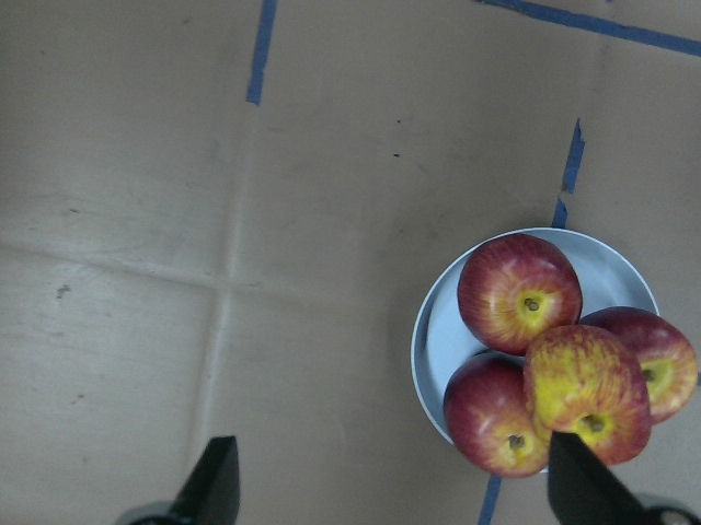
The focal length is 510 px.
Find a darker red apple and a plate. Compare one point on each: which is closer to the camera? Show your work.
Darker red apple: at (490, 427), depth ≈ 31.8 cm
Plate: at (444, 343), depth ≈ 37.0 cm
Depths: 31.8 < 37.0
Closer: darker red apple
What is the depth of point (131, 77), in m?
0.35
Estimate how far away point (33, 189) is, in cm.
36.4
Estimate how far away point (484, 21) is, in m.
0.35
